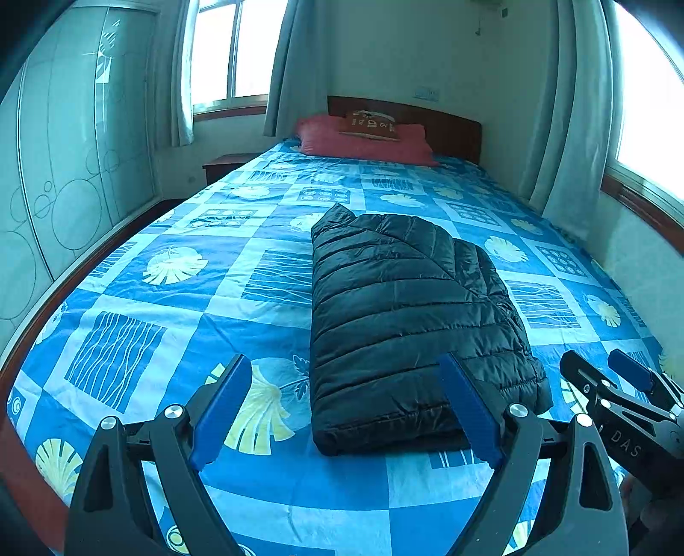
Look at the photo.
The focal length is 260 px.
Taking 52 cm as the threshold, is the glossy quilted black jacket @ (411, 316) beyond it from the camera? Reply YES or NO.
NO.
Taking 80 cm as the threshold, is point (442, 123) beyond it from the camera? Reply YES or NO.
YES.
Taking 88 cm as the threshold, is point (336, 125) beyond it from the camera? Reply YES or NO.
YES.
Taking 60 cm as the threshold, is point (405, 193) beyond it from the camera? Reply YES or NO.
YES.
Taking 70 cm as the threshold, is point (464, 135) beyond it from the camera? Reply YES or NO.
YES.
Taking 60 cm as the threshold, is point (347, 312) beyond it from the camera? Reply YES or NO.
NO.
